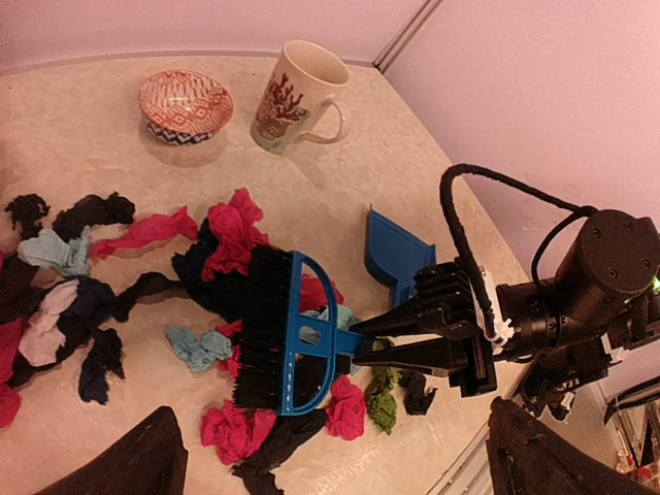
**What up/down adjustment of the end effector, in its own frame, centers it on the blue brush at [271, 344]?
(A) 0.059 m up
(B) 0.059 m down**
(B) 0.059 m down

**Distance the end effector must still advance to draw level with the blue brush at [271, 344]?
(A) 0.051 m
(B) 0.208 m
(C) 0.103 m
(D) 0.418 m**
(C) 0.103 m

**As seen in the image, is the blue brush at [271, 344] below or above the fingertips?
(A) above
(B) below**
(A) above

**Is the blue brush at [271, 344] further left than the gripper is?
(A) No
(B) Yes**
(B) Yes

